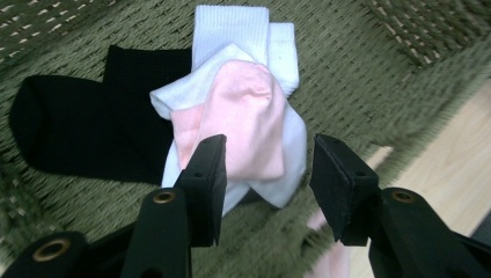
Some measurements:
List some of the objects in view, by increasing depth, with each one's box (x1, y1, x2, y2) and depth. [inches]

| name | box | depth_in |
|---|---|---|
| pink sock | [170, 60, 286, 180] | 7.8 |
| white sock | [151, 44, 254, 119] | 8.1 |
| black sock | [9, 46, 191, 184] | 8.2 |
| white sock | [162, 103, 307, 215] | 8.4 |
| white sock | [192, 5, 269, 71] | 9.2 |
| white sock | [268, 23, 299, 97] | 9.8 |
| green woven basket | [0, 0, 491, 278] | 10.6 |

